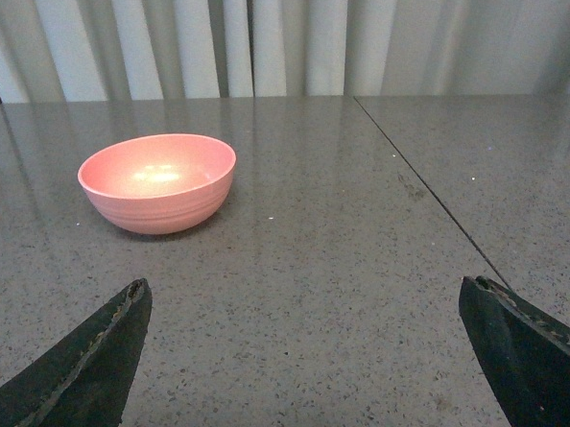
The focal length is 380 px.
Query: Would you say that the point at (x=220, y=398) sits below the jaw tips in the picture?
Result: Yes.
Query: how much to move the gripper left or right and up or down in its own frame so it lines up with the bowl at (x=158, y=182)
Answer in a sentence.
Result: The gripper should go 0.118 m left and 0.114 m down.
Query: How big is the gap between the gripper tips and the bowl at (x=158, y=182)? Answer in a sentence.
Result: The bowl is 0.324 m away.
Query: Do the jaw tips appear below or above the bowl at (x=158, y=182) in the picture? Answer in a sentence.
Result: In the picture, the jaw tips are below the bowl at (x=158, y=182).
